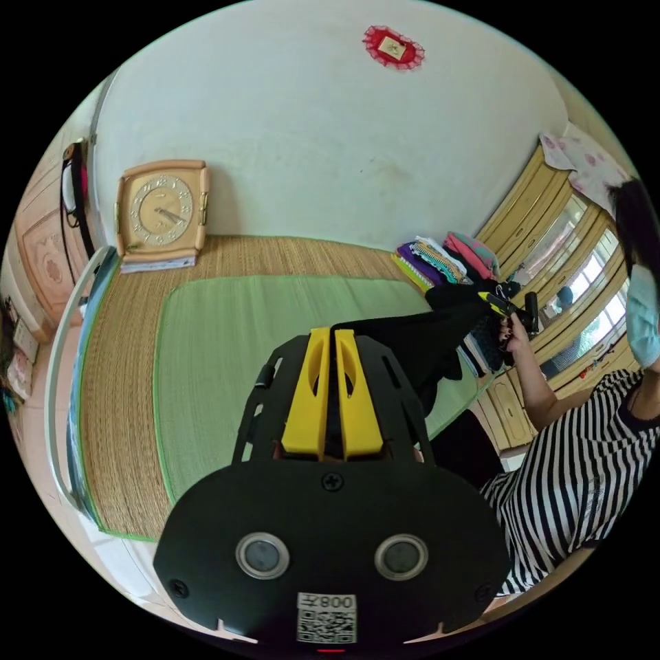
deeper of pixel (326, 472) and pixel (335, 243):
Pixel (335, 243)
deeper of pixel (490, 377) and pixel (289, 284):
Pixel (490, 377)
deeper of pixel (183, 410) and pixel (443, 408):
Pixel (443, 408)
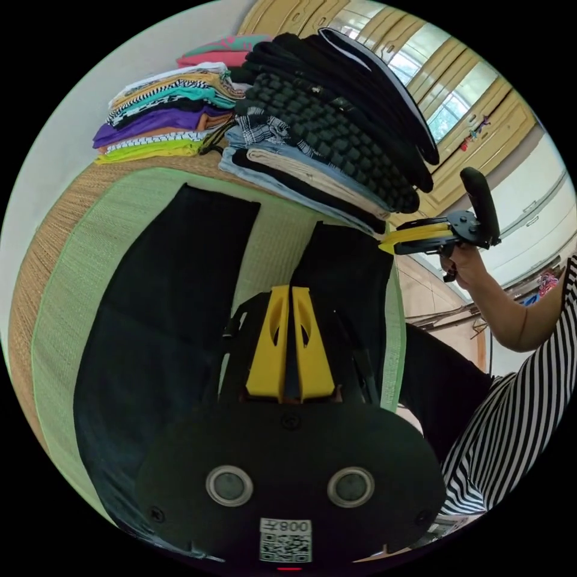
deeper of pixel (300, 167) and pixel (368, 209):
Pixel (368, 209)
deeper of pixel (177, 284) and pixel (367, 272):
Pixel (367, 272)
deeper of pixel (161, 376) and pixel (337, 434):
Pixel (161, 376)
